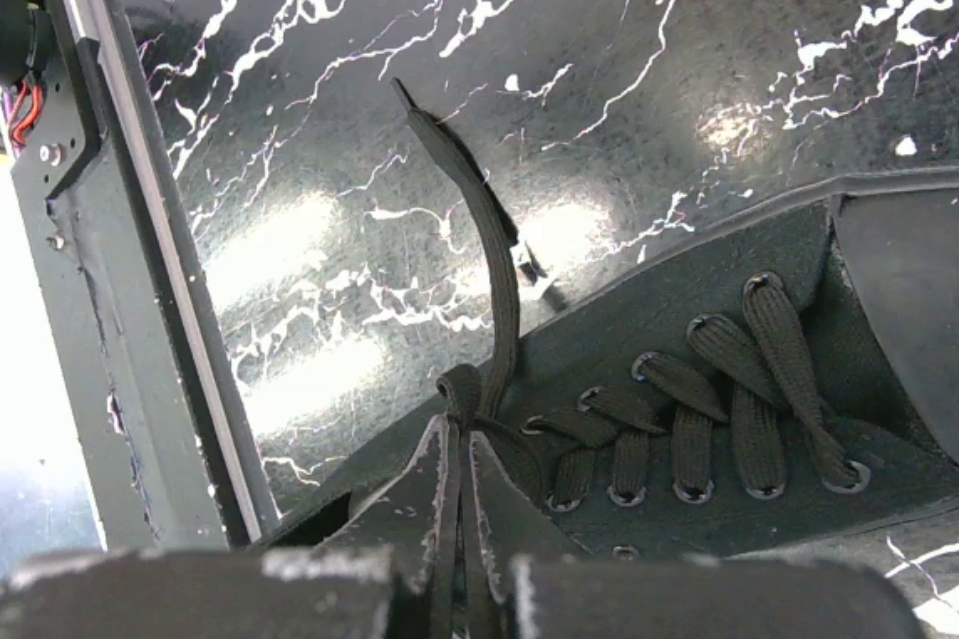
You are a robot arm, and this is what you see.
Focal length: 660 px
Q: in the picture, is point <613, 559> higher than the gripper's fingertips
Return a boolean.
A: False.
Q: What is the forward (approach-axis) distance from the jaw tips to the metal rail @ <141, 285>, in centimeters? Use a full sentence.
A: The approach-axis offset between the TCP and the metal rail @ <141, 285> is 19.3 centimeters.
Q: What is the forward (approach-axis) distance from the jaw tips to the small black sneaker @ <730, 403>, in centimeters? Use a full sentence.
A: The approach-axis offset between the TCP and the small black sneaker @ <730, 403> is 1.0 centimeters.
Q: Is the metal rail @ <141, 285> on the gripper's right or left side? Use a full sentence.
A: In the photo, the metal rail @ <141, 285> is found to the left of the gripper.
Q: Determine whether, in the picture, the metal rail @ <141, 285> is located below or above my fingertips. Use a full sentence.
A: In the picture, the metal rail @ <141, 285> is above the fingertips.
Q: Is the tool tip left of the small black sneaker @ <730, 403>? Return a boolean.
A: true
